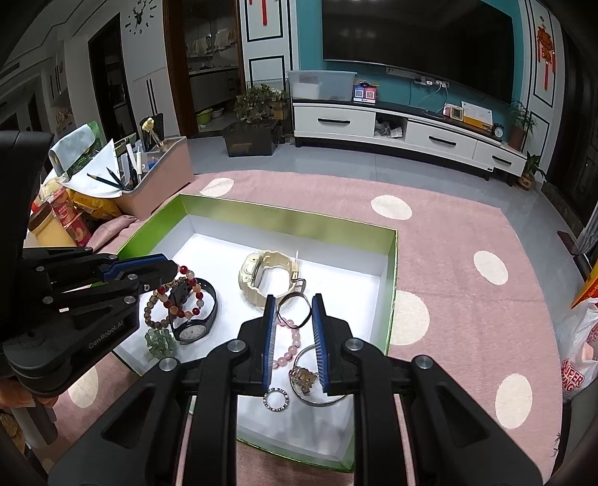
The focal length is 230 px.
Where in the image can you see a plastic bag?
[579,354]

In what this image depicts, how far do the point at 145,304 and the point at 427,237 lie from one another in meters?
0.399

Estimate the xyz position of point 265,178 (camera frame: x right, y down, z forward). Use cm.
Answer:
(-5.9, -12.5, 43.3)

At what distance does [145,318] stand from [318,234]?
8.78 inches

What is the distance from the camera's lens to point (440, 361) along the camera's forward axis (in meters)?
0.174

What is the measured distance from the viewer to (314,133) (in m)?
1.601

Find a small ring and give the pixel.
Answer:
(276, 398)

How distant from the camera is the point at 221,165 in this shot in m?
1.579

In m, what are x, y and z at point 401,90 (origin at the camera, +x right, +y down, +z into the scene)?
(0.863, -1.238, 1.421)

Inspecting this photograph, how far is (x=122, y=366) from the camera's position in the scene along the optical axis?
17.4 centimetres

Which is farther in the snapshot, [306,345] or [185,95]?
[185,95]

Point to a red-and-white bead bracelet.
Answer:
(186,295)

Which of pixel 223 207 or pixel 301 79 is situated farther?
pixel 301 79

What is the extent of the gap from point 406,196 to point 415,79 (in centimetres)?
170.8

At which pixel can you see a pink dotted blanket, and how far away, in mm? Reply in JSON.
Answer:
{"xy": [448, 261], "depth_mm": 267}

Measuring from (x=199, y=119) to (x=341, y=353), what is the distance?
3285 millimetres

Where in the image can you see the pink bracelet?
[292,351]

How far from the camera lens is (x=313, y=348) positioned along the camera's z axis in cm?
19.9

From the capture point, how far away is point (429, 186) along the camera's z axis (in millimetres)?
1284

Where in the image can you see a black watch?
[194, 318]

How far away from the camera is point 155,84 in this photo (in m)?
1.769

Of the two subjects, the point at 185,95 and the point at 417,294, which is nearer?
the point at 417,294

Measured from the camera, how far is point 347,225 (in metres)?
0.225
